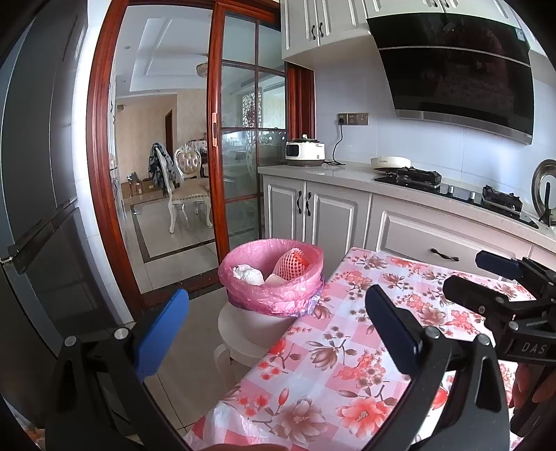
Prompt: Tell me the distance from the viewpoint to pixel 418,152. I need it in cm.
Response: 106

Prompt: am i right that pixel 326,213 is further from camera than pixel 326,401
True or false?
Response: true

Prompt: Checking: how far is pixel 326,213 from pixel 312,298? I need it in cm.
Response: 68

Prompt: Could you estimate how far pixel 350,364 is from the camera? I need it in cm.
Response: 30

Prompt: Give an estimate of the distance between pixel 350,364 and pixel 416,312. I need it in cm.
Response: 22

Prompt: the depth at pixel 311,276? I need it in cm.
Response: 43

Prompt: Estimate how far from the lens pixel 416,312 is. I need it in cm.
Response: 39

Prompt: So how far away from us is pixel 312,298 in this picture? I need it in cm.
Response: 43

